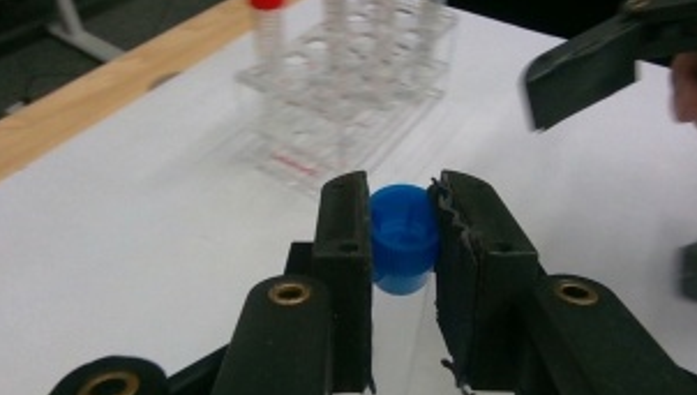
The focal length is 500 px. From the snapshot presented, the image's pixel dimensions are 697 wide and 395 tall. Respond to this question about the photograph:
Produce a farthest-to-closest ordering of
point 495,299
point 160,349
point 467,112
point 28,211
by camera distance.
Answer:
1. point 467,112
2. point 28,211
3. point 160,349
4. point 495,299

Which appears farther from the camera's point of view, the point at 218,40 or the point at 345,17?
the point at 218,40

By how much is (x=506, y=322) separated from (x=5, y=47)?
6.633 ft

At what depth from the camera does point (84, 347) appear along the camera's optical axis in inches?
10.23

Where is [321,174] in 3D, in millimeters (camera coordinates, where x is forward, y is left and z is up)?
(331, 17, 15)

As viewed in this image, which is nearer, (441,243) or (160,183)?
(441,243)

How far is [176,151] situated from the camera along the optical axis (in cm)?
36.8

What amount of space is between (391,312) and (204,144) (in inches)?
11.75

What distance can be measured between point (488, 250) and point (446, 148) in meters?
0.310

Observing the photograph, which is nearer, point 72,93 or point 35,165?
point 35,165

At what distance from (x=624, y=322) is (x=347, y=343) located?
0.122ft

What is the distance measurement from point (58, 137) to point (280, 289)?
41.2 cm

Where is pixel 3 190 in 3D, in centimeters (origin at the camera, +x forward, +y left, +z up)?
(33.8, 23.2, 0.5)

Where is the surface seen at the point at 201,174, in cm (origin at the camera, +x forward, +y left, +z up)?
(35.2, 10.2, 1.6)

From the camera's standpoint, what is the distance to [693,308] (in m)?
0.278

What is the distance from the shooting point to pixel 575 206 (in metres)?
0.332

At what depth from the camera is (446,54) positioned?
1.464 ft

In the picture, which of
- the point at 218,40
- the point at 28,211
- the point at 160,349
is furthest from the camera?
the point at 218,40

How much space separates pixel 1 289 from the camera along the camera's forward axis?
28.3 centimetres

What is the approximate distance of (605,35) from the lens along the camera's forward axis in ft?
0.533

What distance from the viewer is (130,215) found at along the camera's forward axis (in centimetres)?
32.3

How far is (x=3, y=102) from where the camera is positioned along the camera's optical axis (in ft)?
4.720

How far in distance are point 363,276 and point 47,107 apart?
460 mm
